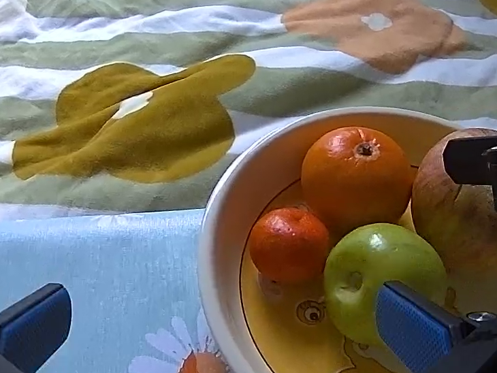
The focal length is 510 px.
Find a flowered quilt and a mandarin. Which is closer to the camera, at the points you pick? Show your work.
Flowered quilt: at (95, 29), depth ≈ 73.8 cm
Mandarin: at (289, 244), depth ≈ 22.1 cm
Comparison: 22.1 < 73.8
Closer to the camera: mandarin
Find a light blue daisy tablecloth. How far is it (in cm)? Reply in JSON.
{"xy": [95, 267], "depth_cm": 25.2}
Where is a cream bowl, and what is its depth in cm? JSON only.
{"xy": [221, 220], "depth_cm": 23.2}
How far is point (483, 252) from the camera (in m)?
0.201
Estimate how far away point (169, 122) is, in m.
0.563
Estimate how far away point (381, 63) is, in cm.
65.5
